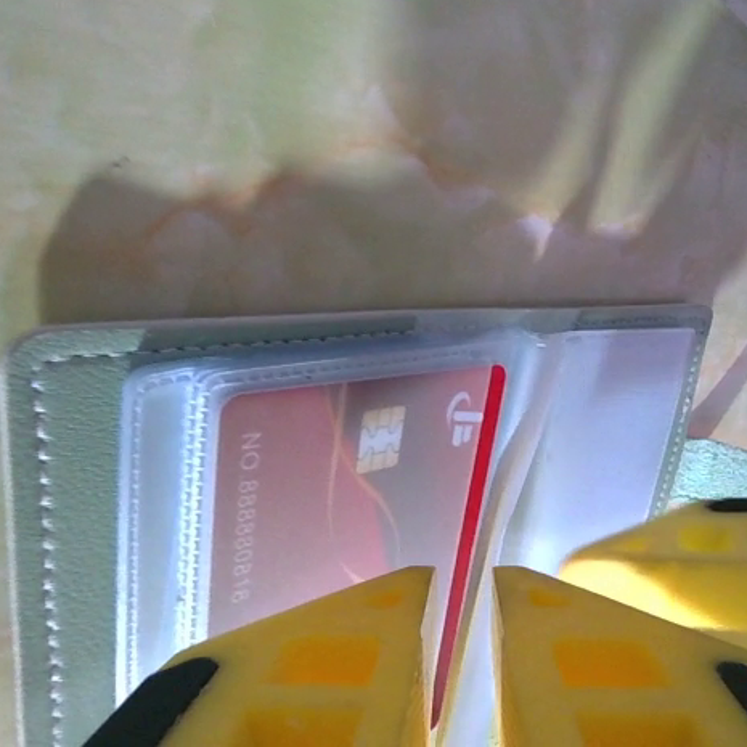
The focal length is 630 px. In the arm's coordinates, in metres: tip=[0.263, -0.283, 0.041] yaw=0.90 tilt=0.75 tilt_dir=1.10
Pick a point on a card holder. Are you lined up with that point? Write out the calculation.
Card holder: pixel (461, 442)
Spot straight below the gripper: (392, 505)
Gap right in the picture: about 0.015 m
Gap up in the picture: about 0.007 m
Picture right, in the arm's axes = (cos(yaw), sin(yaw)) = (cos(0.90), sin(0.90)) = (0.622, 0.783)
Picture up, in the arm's axes = (-sin(yaw), cos(yaw)) = (-0.783, 0.622)
Move = gap right * picture right + gap up * picture up = 0.015 * (0.622, 0.783) + 0.007 * (-0.783, 0.622) = (0.004, 0.016) m
Goal = tip + move = (0.263, -0.283) + (0.004, 0.016) = (0.267, -0.267) m
Length of the move = sqrt(0.004^2 + 0.016^2) = 0.016 m
Lined up (within 0.02 m)? 0.016 < 0.02, so yes
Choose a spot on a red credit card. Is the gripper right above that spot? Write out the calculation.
Red credit card: pixel (351, 482)
Spot straight below the gripper: (392, 505)
Gap right in the picture: about -0.008 m
Gap up in the picture: about 0.007 m
Picture right, in the arm's axes = (cos(yaw), sin(yaw)) = (cos(0.90), sin(0.90)) = (0.622, 0.783)
Picture up, in the arm's axes = (-sin(yaw), cos(yaw)) = (-0.783, 0.622)
Move = gap right * picture right + gap up * picture up = -0.008 * (0.622, 0.783) + 0.007 * (-0.783, 0.622) = (-0.010, -0.002) m
Goal = tip + move = (0.263, -0.283) + (-0.010, -0.002) = (0.253, -0.285) m
Length of the move = sqrt((-0.010)^2 + (-0.002)^2) = 0.010 m
Lined up (within 0.02 m)? 0.010 < 0.02, so yes
